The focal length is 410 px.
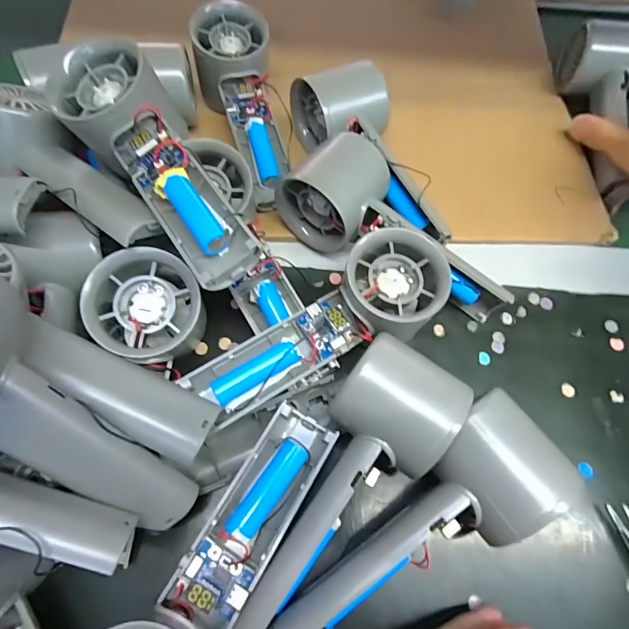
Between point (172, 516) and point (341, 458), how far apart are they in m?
0.088

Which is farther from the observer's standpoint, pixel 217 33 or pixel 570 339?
pixel 217 33

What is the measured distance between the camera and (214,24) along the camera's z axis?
307 mm

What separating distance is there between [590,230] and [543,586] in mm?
236

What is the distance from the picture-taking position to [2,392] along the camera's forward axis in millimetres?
155

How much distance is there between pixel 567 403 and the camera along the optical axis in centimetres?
25.6

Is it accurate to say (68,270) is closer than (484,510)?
No

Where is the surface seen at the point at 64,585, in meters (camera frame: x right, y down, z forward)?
(-0.131, 0.143, 0.217)

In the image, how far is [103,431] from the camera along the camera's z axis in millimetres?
185

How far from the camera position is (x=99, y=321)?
0.690 feet

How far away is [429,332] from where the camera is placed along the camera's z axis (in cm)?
27.3

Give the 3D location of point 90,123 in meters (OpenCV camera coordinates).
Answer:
(-0.118, -0.101, 0.217)

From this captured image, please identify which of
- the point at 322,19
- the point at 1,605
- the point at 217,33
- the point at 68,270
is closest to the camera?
the point at 1,605

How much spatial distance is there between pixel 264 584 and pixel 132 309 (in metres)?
0.149

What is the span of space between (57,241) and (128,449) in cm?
12.5

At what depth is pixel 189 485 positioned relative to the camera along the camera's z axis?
0.210m

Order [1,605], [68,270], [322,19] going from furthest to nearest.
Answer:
[322,19] → [68,270] → [1,605]

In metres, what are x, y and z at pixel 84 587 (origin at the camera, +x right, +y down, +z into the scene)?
(-0.125, 0.148, 0.223)

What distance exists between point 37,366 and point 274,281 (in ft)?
0.435

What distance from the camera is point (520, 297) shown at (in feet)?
0.935

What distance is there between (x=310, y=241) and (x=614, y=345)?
21.3cm

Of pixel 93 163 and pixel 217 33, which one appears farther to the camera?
pixel 217 33

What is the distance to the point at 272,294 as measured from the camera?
0.825 ft
